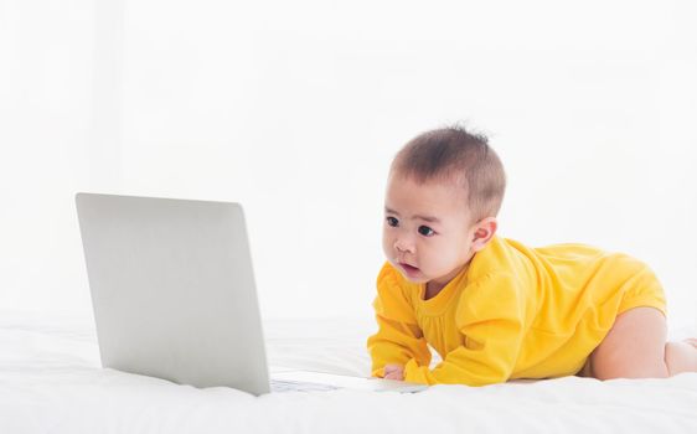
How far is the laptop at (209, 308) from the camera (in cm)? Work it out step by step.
Endpoints: (101, 365), (424, 387)
True size ≈ 34.1 cm
Size in pixels = √((424 - 101)² + (387 - 365)²) = 324 px
Focal length ≈ 1650 px
Depth = focal length · true size / size in pixels = 1650 · 34.1 / 324 = 173.7 cm
